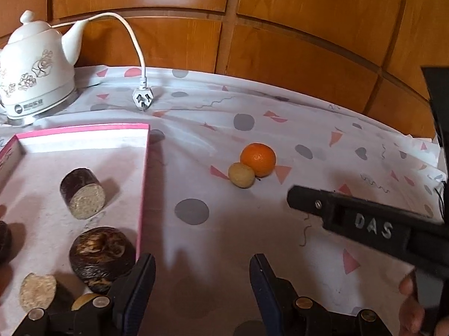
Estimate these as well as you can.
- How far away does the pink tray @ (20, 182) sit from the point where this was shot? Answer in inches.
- 7.7in
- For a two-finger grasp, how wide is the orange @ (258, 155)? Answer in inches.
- 1.5in
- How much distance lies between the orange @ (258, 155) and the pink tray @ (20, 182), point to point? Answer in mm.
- 266mm
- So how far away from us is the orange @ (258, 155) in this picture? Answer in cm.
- 23.5cm
